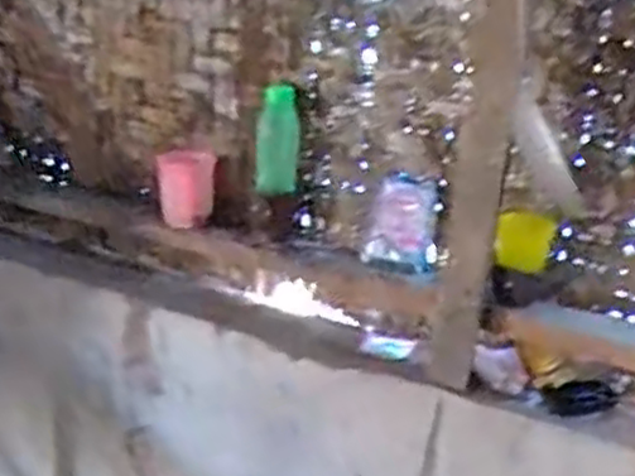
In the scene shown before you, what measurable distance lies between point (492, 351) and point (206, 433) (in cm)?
50.7

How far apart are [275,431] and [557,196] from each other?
0.58m

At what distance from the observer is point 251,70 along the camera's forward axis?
4.694 ft

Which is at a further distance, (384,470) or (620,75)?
(384,470)

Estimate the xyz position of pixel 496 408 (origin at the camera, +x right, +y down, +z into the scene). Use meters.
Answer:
(0.258, 0.245, 1.279)

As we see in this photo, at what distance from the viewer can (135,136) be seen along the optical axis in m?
1.54

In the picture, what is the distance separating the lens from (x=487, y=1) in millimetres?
1111

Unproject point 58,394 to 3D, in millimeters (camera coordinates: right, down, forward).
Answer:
(-436, 264, 1520)

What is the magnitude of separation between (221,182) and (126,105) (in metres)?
0.20

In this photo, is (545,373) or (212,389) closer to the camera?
(545,373)

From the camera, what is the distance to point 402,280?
1.37 meters

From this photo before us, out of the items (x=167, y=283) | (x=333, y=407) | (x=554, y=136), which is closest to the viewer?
(x=554, y=136)

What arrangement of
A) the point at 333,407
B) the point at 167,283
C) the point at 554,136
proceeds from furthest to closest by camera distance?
the point at 167,283
the point at 333,407
the point at 554,136

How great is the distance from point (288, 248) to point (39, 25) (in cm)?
56.0

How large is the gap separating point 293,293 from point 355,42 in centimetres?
42.6

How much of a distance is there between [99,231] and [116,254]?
0.06 meters

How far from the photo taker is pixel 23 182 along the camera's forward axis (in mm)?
1602

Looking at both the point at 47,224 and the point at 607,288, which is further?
the point at 47,224

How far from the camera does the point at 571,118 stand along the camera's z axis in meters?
1.24

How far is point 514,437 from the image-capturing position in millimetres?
1281

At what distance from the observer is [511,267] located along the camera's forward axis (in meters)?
1.27

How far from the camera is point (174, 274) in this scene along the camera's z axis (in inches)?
60.22

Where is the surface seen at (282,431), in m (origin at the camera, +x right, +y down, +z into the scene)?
(-0.057, 0.311, 1.442)
